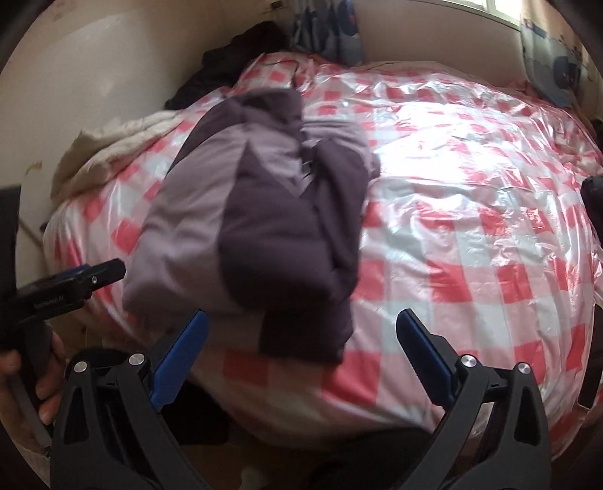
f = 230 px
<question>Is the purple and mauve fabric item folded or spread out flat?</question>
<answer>The purple and mauve fabric item is folded into a bundle.</answer>
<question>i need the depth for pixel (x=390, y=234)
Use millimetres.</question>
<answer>274 millimetres.</answer>
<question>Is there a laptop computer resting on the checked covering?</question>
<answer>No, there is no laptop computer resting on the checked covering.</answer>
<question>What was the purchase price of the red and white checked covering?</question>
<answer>The purchase price of the checked covering cannot be determined from the photo.</answer>
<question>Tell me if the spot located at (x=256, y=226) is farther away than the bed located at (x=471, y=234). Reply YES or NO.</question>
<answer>NO.</answer>
